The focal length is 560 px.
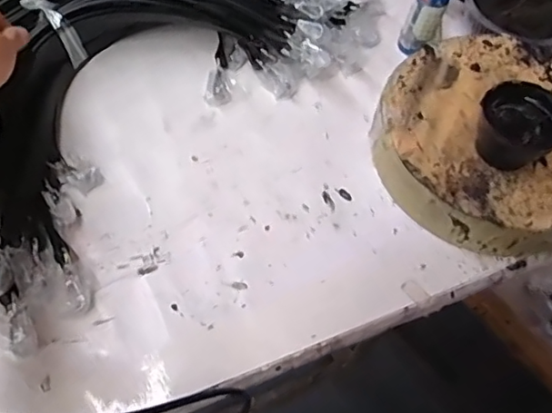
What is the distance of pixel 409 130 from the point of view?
47.1 cm

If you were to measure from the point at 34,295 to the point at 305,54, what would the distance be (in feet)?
1.045

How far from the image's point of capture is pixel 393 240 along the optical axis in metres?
0.487

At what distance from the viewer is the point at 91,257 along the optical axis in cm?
46.3

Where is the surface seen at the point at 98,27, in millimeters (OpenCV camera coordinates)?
(-175, -177, 530)

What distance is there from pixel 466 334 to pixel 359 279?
3.178ft

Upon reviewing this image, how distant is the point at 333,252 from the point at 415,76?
173 millimetres

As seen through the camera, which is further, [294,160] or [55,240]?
[294,160]

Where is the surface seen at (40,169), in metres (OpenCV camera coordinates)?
(-0.201, -0.032, 0.466)

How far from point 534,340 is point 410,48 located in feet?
1.735

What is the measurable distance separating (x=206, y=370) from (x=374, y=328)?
13.3cm

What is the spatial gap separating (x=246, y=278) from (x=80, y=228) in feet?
0.487

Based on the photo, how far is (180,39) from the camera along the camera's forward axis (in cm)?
57.6

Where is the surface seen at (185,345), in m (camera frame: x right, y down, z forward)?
(-0.070, 0.104, 0.435)

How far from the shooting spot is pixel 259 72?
0.546 m

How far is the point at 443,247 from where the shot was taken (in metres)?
0.481

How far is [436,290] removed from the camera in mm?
463

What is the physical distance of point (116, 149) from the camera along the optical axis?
510 mm

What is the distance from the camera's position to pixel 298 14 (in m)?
0.548

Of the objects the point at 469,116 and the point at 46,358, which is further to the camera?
the point at 469,116

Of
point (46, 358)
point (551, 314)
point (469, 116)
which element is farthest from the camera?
point (551, 314)

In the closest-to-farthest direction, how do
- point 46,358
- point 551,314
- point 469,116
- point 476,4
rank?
point 46,358
point 469,116
point 476,4
point 551,314
